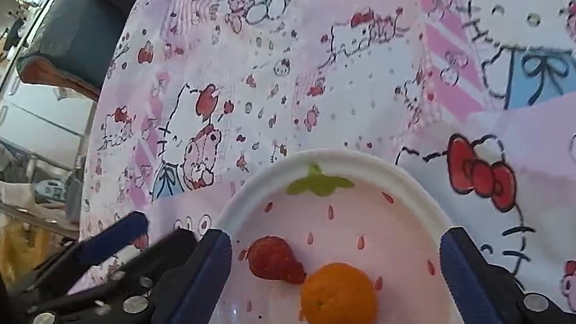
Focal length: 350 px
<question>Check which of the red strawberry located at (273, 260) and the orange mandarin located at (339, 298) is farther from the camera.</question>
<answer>the red strawberry</answer>
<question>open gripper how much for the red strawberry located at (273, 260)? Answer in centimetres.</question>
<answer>~3.8 centimetres</answer>
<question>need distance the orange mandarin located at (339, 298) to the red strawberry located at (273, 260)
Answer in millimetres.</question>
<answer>~64 millimetres</answer>
